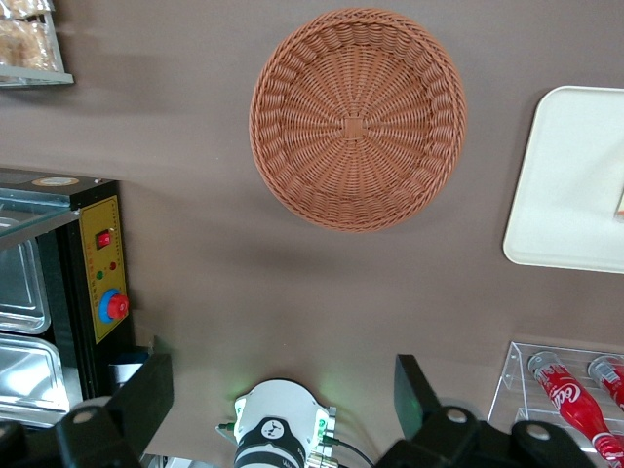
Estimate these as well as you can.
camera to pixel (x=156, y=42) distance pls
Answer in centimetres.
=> 55.1 cm
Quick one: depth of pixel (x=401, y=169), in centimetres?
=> 56.6 cm
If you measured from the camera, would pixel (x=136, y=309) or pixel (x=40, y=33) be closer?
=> Pixel (x=40, y=33)
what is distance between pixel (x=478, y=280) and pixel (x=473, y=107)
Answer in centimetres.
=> 27.4 cm
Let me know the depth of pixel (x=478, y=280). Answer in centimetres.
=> 62.6 cm
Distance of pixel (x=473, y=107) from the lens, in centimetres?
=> 53.7 cm
